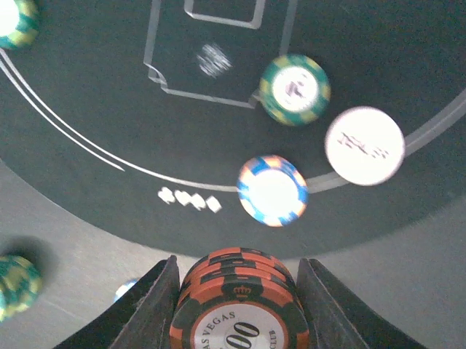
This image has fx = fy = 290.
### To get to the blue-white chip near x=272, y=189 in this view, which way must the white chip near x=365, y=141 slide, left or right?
left

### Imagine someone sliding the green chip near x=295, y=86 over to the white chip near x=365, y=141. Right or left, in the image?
right

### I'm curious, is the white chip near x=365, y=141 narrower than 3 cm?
no

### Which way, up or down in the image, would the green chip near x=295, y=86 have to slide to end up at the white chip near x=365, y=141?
down

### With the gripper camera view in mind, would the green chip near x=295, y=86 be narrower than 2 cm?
no

